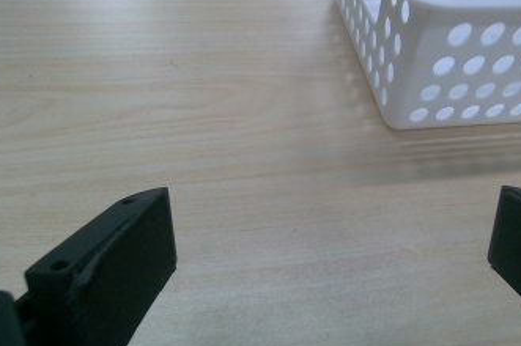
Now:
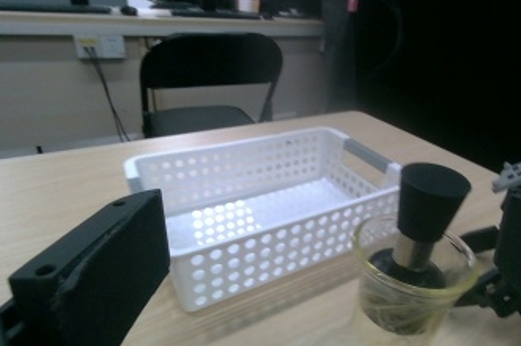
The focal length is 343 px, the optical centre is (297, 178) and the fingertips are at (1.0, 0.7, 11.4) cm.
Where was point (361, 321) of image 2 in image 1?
out of view
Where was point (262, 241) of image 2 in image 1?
out of view
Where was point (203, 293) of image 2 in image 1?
[429, 104]
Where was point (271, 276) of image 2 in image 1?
out of view
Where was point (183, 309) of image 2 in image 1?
[385, 120]
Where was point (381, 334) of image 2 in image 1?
out of view
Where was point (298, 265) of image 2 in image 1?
out of view
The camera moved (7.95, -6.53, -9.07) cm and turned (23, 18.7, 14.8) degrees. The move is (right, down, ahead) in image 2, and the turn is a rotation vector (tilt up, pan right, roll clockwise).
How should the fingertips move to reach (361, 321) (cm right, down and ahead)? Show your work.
Match in image 1: out of view, so can't triangulate
Depth by eye ≈ 16.2 cm
Right of the camera = (x - centre x) · depth / focal length = (361 - 297) · 16.2 / 343 = 3.0 cm
Down from the camera = (y - centre y) · depth / focal length = (321 - 178) · 16.2 / 343 = 6.8 cm
Offset = (right, down, depth) - fingertips = (3.0, 6.8, 16.2) - (1.0, 0.7, 11.4) = (2.0, 6.1, 4.8) cm
Between the fingers? no
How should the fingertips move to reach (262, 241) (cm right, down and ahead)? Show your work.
Match in image 1: out of view, so can't triangulate
Depth by eye ≈ 27.5 cm
Right of the camera = (x - centre x) · depth / focal length = (262 - 297) · 27.5 / 343 = -2.8 cm
Down from the camera = (y - centre y) · depth / focal length = (241 - 178) · 27.5 / 343 = 5.1 cm
Offset = (right, down, depth) - fingertips = (-2.8, 5.1, 27.5) - (1.0, 0.7, 11.4) = (-3.8, 4.4, 16.1) cm
Between the fingers? no
